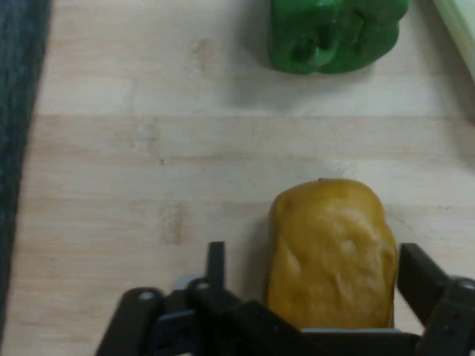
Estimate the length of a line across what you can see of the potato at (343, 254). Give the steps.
Physical size ≈ 4.7 cm
Endpoints: (270, 254), (397, 254)
Apparent size = 397 − 270 = 127 px
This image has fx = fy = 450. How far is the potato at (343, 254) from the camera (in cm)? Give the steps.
Distance from the camera = focal length × physical size / apparent size = 450 × 4.7 / 127 = 16.7 cm
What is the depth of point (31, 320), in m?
0.22
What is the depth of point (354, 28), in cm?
20.6
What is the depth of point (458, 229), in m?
0.22
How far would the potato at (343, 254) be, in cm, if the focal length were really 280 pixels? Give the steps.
Distance from the camera = focal length × physical size / apparent size = 280 × 4.7 / 127 = 10.4 cm
